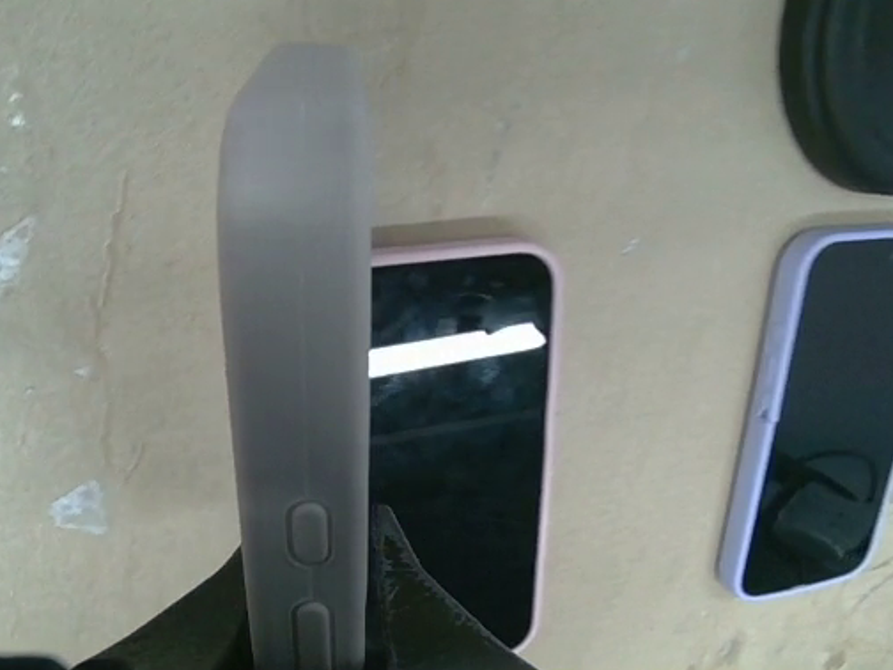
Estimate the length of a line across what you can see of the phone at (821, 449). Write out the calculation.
Physical size ≈ 15.0 cm
Edges: (789, 593), (872, 227)
Size in pixels = √((872 − 789)² + (593 − 227)²) = 375 px
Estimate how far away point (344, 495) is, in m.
0.07
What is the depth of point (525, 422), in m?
0.24
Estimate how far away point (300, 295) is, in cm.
6.3
